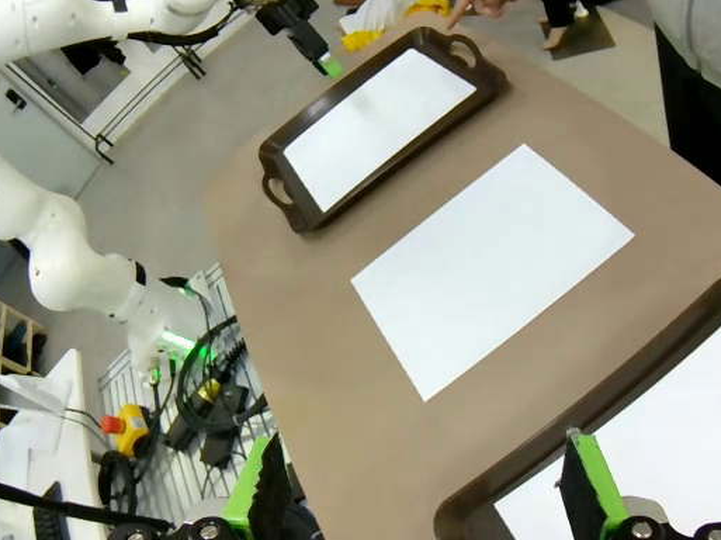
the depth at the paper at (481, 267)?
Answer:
Depth: 59.0 cm.
